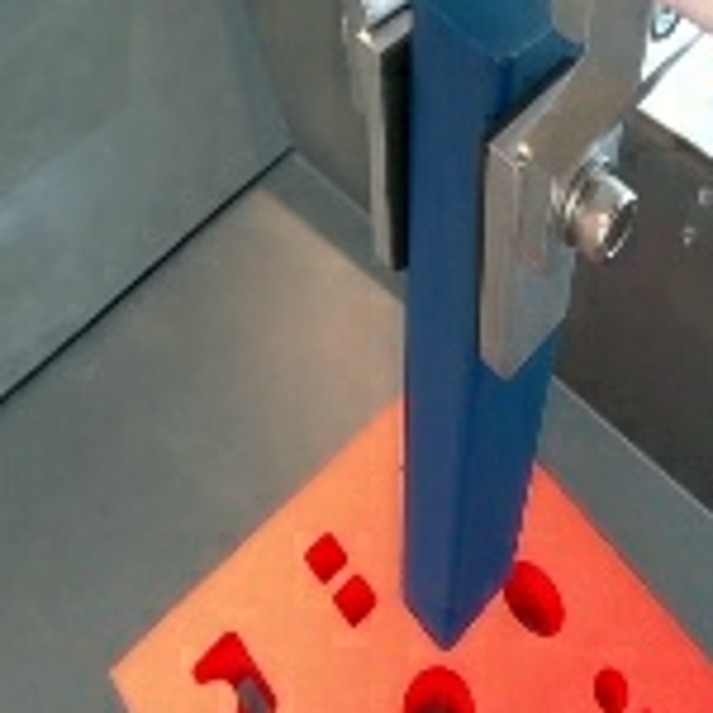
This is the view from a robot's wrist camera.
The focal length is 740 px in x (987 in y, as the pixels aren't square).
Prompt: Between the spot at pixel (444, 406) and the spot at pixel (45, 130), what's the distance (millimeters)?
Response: 453 mm

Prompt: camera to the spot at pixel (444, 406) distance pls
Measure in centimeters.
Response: 17.0 cm

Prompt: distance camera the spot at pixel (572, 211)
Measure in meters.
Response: 0.118 m

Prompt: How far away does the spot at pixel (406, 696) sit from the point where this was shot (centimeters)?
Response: 36.6 cm

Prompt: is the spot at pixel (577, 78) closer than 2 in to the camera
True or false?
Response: false

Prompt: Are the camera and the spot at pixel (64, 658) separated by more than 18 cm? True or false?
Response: true

